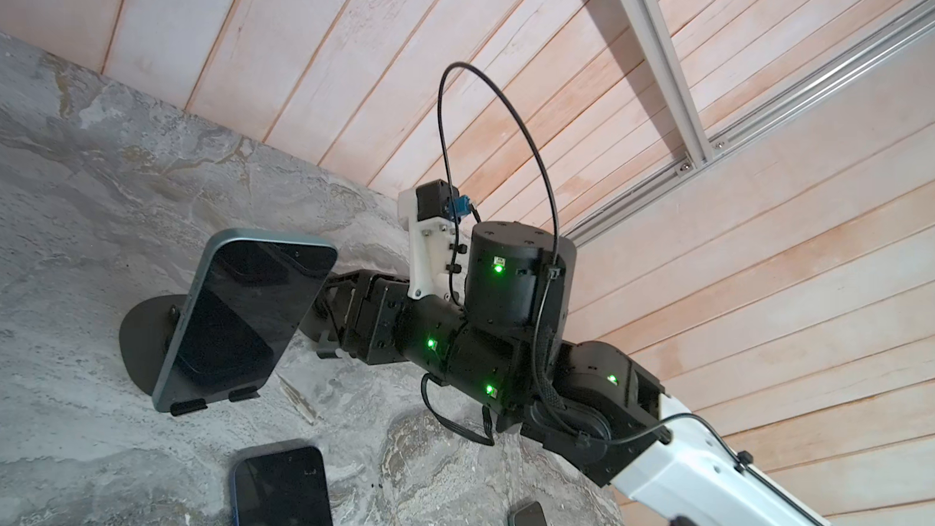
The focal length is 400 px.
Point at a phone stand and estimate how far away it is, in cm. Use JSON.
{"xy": [146, 344], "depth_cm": 28.7}
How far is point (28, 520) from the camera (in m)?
0.215
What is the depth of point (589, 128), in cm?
62.8
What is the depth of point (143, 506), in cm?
25.2
